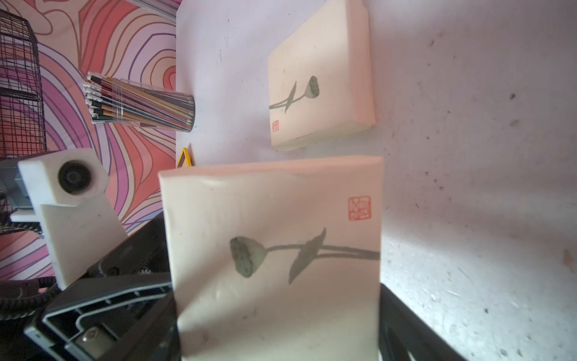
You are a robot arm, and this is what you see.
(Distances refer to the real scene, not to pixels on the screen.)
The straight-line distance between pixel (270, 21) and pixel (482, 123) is 242 mm.
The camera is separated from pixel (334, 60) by 146 mm.
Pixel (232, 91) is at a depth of 328 mm.
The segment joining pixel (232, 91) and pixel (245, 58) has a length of 52 mm.
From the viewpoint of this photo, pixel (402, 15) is 143 mm away.
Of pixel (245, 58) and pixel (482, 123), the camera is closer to pixel (482, 123).
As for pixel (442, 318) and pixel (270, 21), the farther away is pixel (270, 21).
